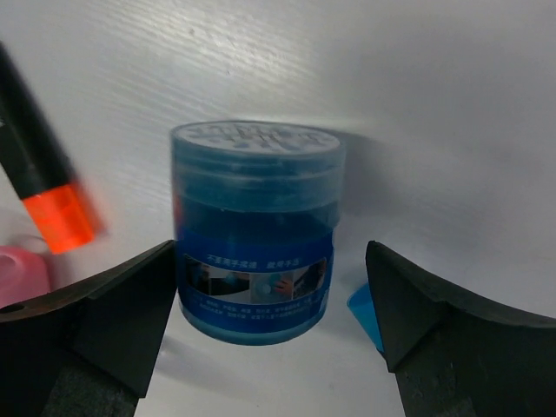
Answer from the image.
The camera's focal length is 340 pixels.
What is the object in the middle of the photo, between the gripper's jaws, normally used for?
Holding or storing contents

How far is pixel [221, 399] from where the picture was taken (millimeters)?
224

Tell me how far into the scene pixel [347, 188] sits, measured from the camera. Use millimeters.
163

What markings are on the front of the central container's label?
Printed text and small pictures

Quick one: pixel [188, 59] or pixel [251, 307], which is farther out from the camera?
pixel [188, 59]

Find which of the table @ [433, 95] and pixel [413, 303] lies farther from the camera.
table @ [433, 95]

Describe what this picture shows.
A blue container with a clear-looking lid sits on a pale surface between two dark gripper jaws, with a black and orange object, a pink object and a bright blue object nearby.

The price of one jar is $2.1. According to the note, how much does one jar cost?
$2.1

